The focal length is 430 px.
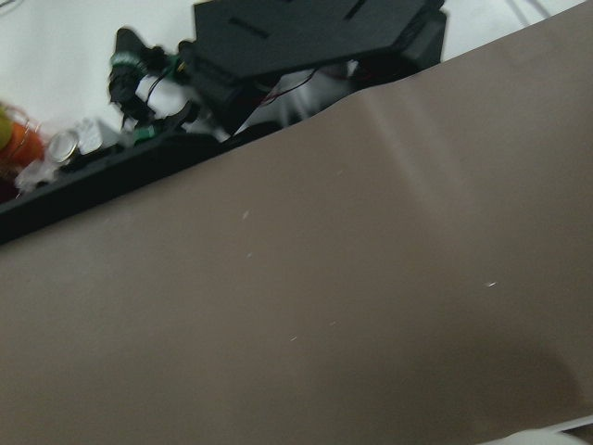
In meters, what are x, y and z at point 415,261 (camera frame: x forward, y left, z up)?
(0.390, -0.107, -0.033)

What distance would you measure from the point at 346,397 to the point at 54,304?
328mm

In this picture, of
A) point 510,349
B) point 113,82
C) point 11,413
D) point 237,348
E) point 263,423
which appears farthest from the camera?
point 113,82

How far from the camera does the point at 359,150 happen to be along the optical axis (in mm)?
436

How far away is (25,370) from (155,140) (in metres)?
0.28

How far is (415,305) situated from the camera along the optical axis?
0.38 m

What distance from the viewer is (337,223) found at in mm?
418

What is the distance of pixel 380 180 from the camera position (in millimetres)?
421

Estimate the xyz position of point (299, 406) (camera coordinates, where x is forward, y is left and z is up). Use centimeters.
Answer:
(37.7, -0.2, -15.9)

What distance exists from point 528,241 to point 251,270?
0.25 m

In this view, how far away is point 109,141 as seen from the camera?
1.812ft

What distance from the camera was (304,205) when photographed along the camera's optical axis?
0.43 metres

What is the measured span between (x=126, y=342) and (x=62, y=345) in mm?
77

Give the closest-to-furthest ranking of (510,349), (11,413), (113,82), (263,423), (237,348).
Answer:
1. (510,349)
2. (263,423)
3. (237,348)
4. (11,413)
5. (113,82)

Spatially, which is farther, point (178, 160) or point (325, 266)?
point (178, 160)

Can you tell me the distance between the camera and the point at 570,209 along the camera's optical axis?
1.223 feet

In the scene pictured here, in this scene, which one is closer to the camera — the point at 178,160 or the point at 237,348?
the point at 237,348

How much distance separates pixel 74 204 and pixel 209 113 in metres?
0.18

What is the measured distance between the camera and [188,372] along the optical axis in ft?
1.35

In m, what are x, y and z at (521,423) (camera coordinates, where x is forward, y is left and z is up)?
(0.334, -0.174, -0.154)

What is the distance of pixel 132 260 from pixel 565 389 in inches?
16.34

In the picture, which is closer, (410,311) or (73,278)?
(410,311)

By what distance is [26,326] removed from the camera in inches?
18.50
